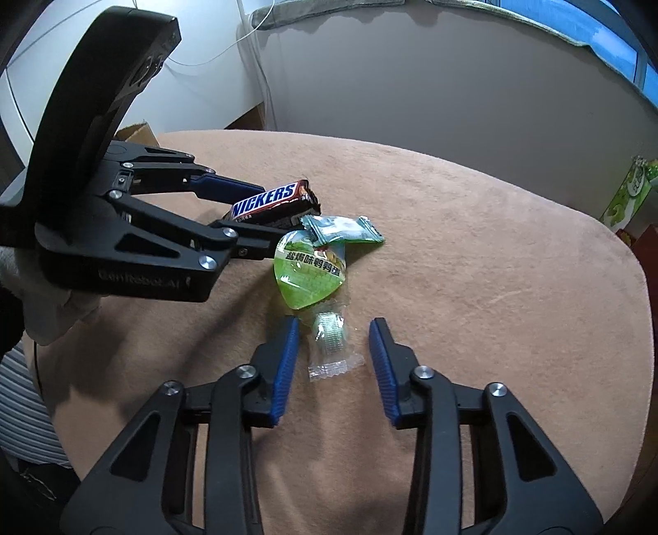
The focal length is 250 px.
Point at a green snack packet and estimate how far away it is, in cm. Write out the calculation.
Position in the image: (309, 273)
Edges: (274, 272), (345, 266)
Span in pixels = sqrt((345 - 274)**2 + (272 - 266)**2) = 71 px
True span ~ 3.8 cm
Distance from the camera = focal length * true span / span in pixels = 250 * 3.8 / 71 = 13.4 cm
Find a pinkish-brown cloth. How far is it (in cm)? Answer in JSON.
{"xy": [496, 281], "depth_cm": 13.1}
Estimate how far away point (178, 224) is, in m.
0.10
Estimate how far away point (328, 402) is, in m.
0.11
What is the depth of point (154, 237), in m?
0.08
